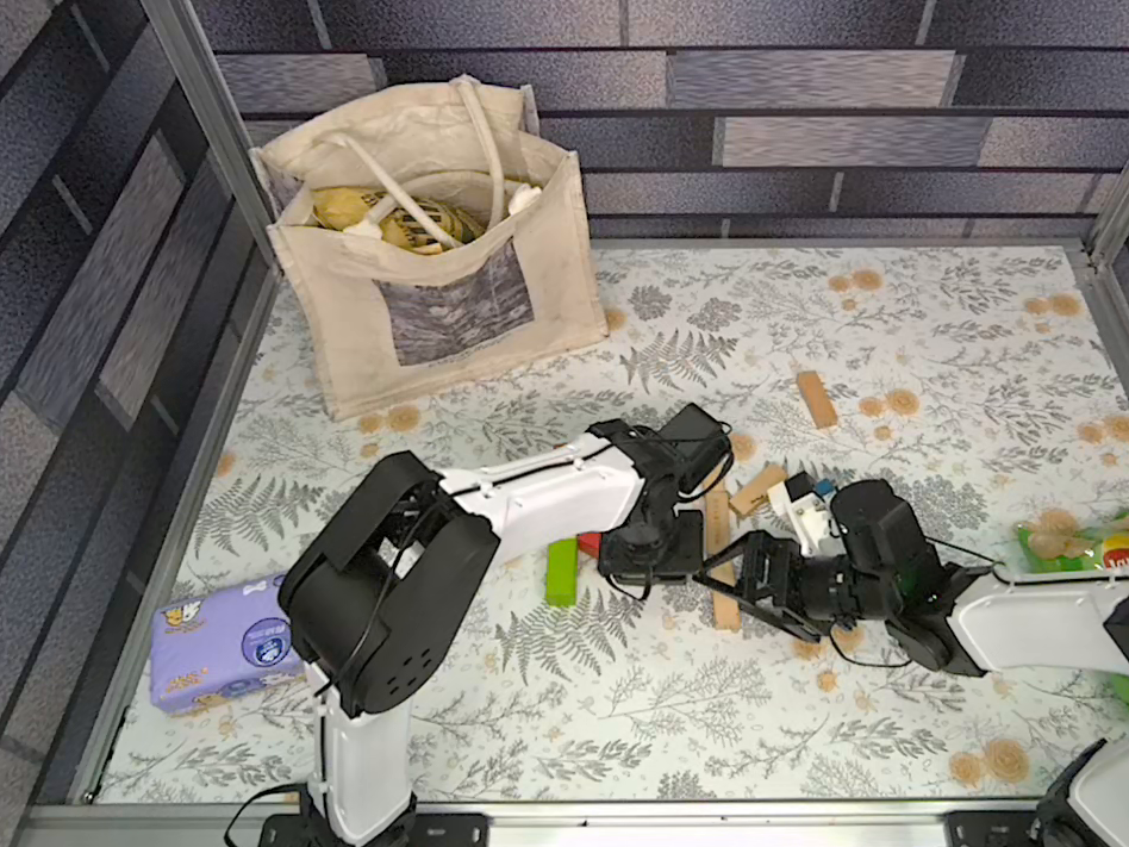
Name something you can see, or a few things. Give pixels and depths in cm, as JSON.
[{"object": "natural block with engraved numbers", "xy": [719, 514], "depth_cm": 96.1}, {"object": "green wooden block", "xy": [562, 556], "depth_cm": 91.4}, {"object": "beige canvas tote bag", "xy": [428, 235], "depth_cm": 91.2}, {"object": "rightmost natural wooden block", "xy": [816, 396], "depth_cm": 107.2}, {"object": "green chips bag", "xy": [1052, 541], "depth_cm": 88.0}, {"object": "purple white small box", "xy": [204, 649], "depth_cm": 82.4}]
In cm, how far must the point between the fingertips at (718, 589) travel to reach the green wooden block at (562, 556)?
16.9
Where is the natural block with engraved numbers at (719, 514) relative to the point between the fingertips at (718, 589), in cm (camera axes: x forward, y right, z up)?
9.1, 0.9, 5.6
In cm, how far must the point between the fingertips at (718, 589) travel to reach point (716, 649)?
6.4
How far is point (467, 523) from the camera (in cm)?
50.6
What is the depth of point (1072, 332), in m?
1.141
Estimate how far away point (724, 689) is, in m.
0.852
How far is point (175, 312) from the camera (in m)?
1.018
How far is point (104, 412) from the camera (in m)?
0.885
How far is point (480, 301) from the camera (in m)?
0.949
